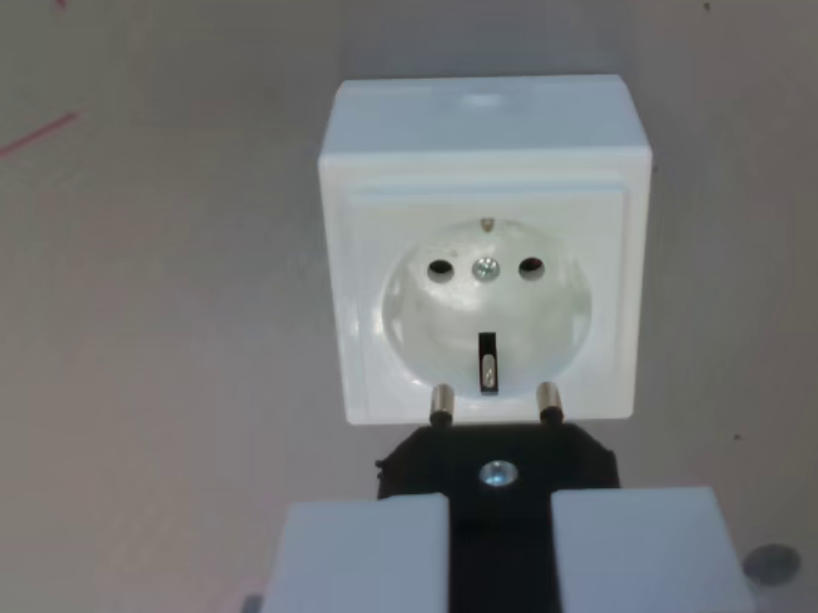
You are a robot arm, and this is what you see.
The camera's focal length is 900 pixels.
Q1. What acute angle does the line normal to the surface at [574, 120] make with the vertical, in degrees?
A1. 88

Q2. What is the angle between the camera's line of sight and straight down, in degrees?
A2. 29

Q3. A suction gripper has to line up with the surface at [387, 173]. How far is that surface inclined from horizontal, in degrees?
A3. 24

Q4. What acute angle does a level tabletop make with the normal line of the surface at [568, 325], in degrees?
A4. 22

